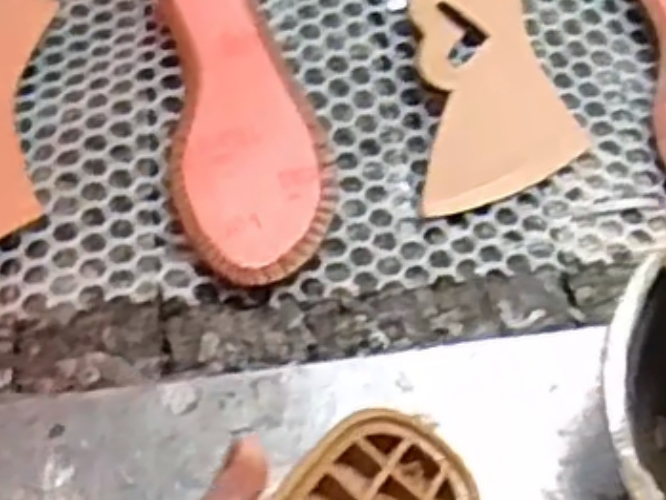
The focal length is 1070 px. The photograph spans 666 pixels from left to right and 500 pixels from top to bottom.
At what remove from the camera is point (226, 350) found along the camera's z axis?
0.50 meters

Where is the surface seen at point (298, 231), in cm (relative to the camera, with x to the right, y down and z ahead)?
(-1.6, -0.9, 52.2)

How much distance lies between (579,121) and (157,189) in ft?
0.76

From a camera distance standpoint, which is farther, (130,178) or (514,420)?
(130,178)

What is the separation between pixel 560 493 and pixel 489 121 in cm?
22.2

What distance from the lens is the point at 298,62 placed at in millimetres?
587

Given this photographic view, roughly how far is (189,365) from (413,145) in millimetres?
173

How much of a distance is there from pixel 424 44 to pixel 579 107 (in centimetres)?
9.3

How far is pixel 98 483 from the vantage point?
17.17 inches

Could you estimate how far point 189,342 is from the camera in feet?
1.64

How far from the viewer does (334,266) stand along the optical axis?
52.7 centimetres

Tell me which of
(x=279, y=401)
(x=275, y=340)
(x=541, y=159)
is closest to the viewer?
(x=279, y=401)

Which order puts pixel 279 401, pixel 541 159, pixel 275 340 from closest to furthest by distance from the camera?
pixel 279 401 < pixel 275 340 < pixel 541 159

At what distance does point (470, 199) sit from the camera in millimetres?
550

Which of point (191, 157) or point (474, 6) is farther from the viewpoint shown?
point (474, 6)

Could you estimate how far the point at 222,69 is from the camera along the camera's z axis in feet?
1.86

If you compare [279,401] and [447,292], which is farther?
[447,292]

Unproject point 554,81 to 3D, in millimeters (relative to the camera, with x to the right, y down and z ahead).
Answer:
(126, -96, 604)

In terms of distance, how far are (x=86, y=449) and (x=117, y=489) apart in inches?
0.87

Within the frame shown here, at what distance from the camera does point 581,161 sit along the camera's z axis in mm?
572

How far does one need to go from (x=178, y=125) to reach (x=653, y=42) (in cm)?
27.8

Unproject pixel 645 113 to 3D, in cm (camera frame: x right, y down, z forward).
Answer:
(17.5, -7.7, 59.0)

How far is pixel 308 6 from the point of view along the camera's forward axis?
610 millimetres
